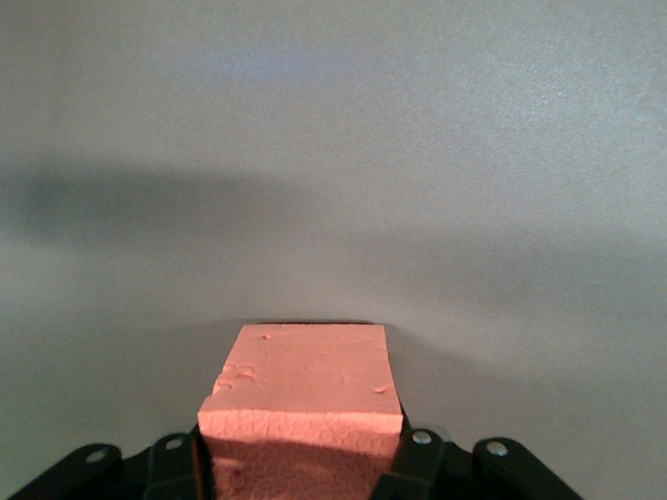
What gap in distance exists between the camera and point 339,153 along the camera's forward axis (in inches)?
6.44

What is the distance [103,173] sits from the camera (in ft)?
0.561

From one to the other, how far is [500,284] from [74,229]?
188 mm

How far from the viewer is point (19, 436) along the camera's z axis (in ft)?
0.674

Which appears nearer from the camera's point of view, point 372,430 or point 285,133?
point 372,430

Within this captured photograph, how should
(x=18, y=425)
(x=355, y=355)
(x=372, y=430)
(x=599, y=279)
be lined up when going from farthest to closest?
(x=18, y=425) → (x=599, y=279) → (x=355, y=355) → (x=372, y=430)

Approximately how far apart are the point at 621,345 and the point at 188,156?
0.204 meters

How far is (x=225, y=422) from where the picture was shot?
11.5 centimetres

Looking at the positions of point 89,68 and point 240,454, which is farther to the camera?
point 89,68

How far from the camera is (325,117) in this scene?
16.0cm

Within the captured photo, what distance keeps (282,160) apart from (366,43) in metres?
0.055

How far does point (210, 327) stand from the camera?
18.5cm

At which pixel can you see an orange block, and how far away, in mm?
(303,385), 128 mm

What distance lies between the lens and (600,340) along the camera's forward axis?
17.5cm

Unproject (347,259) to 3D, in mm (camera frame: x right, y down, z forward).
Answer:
(5, 4, 173)

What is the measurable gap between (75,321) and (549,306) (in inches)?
8.47

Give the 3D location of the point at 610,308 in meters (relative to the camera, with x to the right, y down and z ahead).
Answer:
(0.118, 0.025, 0.172)

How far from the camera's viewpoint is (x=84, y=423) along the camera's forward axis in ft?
0.660
